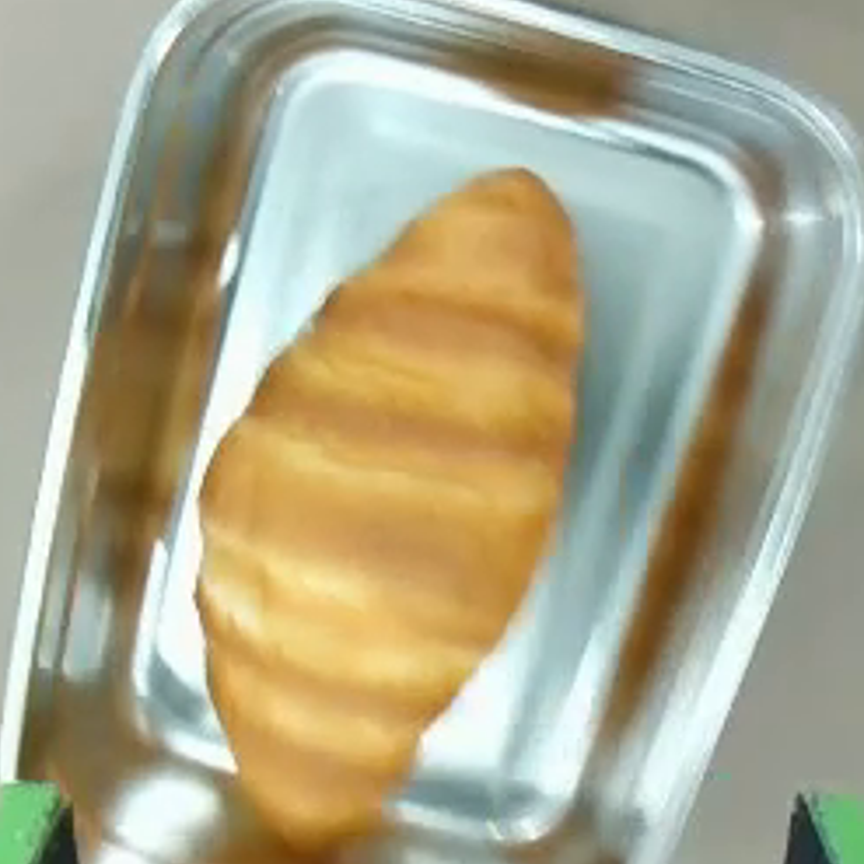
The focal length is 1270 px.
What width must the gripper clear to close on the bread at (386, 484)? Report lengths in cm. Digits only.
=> 6.2
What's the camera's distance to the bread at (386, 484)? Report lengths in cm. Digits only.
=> 23.0
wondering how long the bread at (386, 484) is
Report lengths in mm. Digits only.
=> 129
